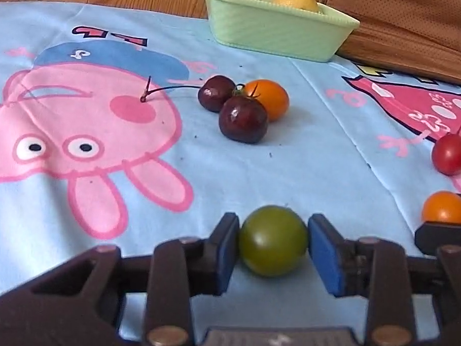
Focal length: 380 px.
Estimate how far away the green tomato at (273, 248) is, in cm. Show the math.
Actual size ≈ 2.8 cm
Edge pixels: (273, 205), (273, 276)
Size in pixels = 276 − 205 = 71 px
Distance from the camera = focal length × actual size / size in pixels = 380 × 2.8 / 71 = 15.0 cm
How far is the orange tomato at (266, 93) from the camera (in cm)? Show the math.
Actual size ≈ 3.0 cm
Edge pixels: (254, 80), (285, 113)
Size in pixels = √((285 − 254)² + (113 − 80)²) = 45 px
Distance from the camera = focal length × actual size / size in pixels = 380 × 3.0 / 45 = 25.3 cm
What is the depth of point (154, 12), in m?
0.440
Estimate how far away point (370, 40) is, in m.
0.550
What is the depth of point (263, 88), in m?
0.249
